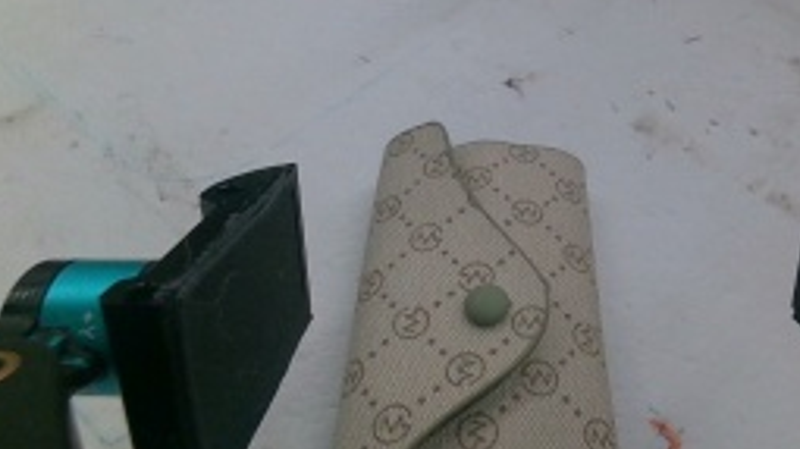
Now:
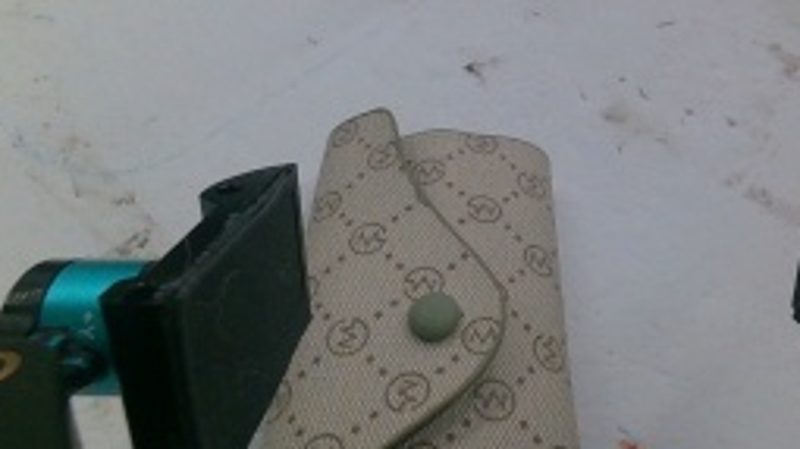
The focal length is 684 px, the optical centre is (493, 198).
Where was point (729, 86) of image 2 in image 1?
[751, 98]
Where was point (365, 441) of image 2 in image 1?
[430, 410]
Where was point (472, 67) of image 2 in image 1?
[511, 82]
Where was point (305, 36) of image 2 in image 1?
[358, 54]
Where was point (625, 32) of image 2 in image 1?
[653, 48]
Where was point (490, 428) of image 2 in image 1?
[537, 402]
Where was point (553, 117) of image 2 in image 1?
[587, 128]
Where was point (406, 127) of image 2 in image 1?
[456, 138]
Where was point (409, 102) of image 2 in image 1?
[456, 115]
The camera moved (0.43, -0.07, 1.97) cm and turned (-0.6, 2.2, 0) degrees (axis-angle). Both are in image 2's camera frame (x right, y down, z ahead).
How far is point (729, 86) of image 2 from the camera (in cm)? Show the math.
In image 1: (751, 98)
Lens distortion: small
Without the rotation = (751, 98) rotated by (0.6, -2.2, 0) degrees = (722, 92)
Shift in x = 722 - 729 = -7 px, too small to triangulate
Depth ≈ 23.7 cm
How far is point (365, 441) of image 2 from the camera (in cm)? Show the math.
In image 1: (430, 410)
Lens distortion: small
Without the rotation = (430, 410) rotated by (0.6, -2.2, 0) degrees = (404, 403)
Shift in x = 404 - 365 = 39 px
Pixels from centre = 404 - 493 = -89 px
Depth = (focal length · move right - pixels from centre · move ahead) / shift = (684 · 0.43 - (-89) · 1.97) / 39 = (294.12 - (-175.33)) / 39 = 469.45 / 39 = 12.0 cm
